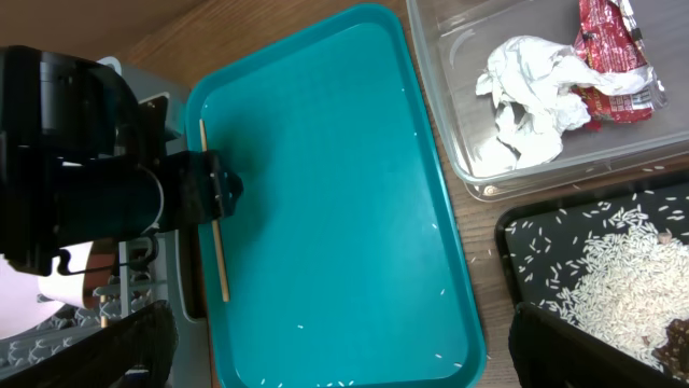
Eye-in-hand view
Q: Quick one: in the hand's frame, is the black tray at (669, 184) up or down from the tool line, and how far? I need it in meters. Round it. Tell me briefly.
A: It's 0.04 metres down.
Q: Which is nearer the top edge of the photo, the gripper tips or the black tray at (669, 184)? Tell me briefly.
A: The black tray at (669, 184) is nearer the top of the photo than the gripper tips.
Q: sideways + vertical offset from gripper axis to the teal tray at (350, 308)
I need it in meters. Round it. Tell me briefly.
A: Go 0.01 metres right and 0.19 metres down.
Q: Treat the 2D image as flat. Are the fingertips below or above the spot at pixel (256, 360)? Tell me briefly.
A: In the 2D image, the fingertips are above the spot at pixel (256, 360).
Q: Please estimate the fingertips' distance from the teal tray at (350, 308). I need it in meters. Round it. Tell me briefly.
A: My estimate: 0.29 metres.
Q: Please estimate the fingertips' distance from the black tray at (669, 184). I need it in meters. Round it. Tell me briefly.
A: My estimate: 0.32 metres.
